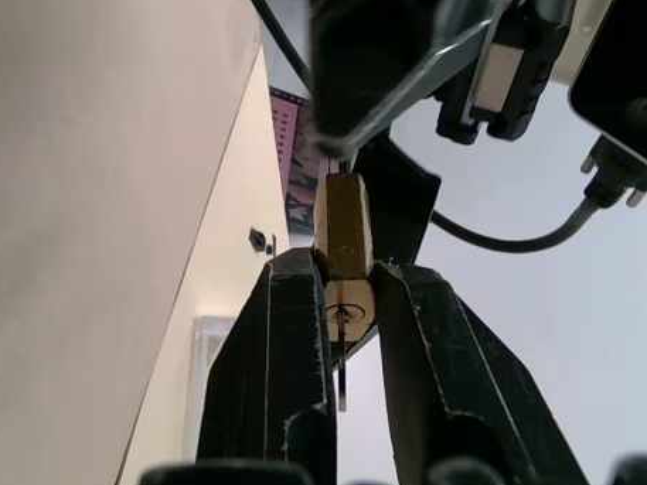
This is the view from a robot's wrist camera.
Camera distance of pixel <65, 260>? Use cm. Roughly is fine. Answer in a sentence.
The depth of pixel <65, 260> is 24 centimeters.

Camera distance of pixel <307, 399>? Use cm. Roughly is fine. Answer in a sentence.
The depth of pixel <307, 399> is 6 centimeters.

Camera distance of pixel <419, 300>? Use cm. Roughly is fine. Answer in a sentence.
The depth of pixel <419, 300> is 8 centimeters.

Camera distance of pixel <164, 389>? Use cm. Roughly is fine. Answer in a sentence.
The depth of pixel <164, 389> is 37 centimeters.

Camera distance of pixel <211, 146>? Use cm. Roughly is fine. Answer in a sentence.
The depth of pixel <211, 146> is 48 centimeters.

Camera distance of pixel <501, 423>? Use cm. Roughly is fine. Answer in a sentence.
The depth of pixel <501, 423> is 6 centimeters.

